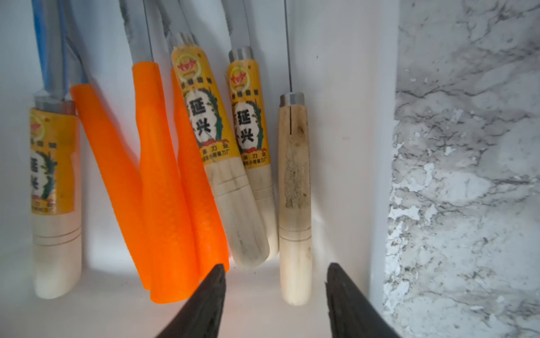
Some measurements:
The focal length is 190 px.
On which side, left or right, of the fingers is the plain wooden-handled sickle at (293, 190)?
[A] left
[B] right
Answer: [B] right
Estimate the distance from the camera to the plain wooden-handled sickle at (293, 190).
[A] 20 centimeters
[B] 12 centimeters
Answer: [B] 12 centimeters
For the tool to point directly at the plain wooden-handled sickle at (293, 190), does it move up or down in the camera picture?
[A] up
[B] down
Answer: [A] up
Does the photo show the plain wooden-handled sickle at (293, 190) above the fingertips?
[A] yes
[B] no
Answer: [A] yes
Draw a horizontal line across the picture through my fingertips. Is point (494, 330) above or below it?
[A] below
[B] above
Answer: [A] below
